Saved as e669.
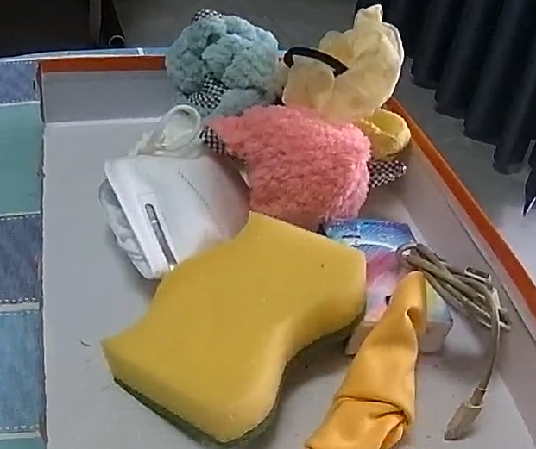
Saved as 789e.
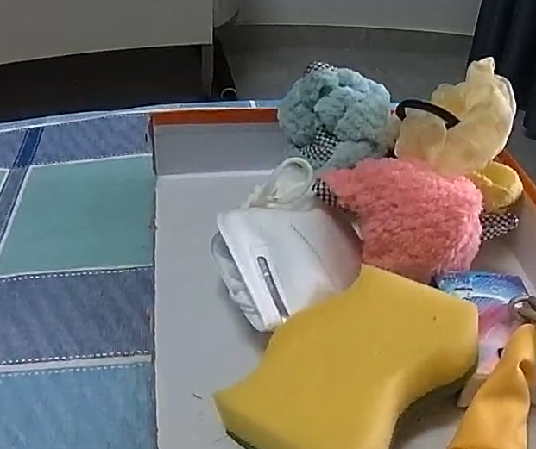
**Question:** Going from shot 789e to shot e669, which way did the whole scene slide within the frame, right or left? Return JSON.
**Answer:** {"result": "left"}

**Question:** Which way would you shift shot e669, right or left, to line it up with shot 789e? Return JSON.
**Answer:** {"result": "right"}

